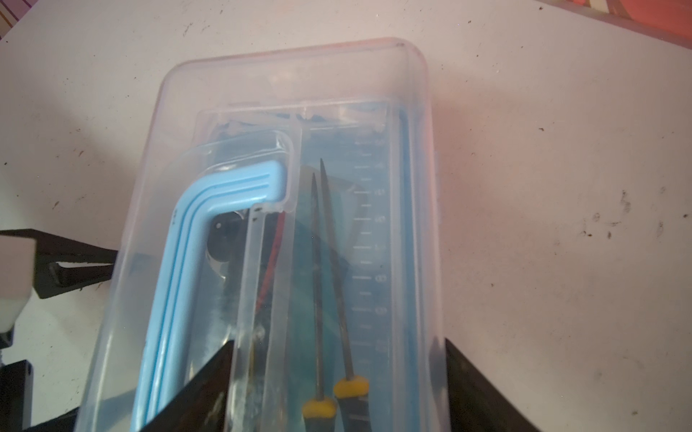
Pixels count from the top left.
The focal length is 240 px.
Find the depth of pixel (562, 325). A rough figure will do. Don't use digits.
Eighteen centimetres.
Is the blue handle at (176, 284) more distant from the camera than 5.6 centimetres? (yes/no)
Yes.
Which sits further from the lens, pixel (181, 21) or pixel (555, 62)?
Pixel (181, 21).
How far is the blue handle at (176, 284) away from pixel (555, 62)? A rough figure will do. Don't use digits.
Thirty-five centimetres.
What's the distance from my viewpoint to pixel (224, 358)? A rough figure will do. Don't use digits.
Eight centimetres.
